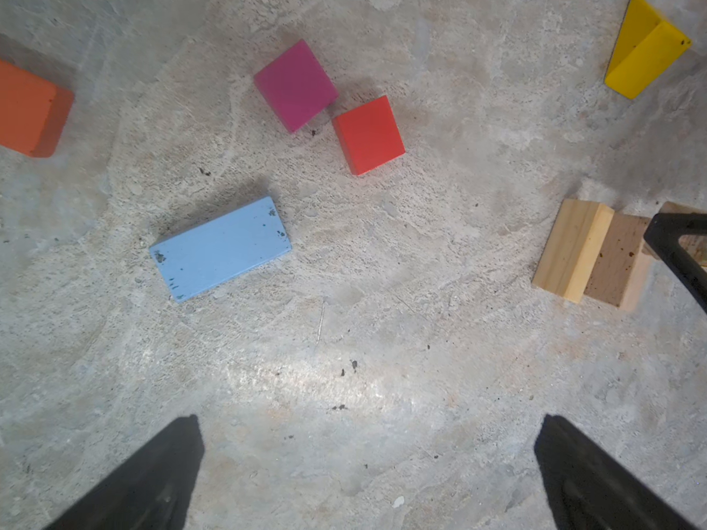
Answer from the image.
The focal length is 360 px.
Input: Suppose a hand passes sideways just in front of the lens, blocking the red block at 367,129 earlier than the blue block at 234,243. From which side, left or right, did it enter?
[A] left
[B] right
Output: B
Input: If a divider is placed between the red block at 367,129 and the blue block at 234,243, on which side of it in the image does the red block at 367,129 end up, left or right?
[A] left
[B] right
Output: B
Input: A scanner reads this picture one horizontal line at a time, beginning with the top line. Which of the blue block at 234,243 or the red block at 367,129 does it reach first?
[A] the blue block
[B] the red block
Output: B
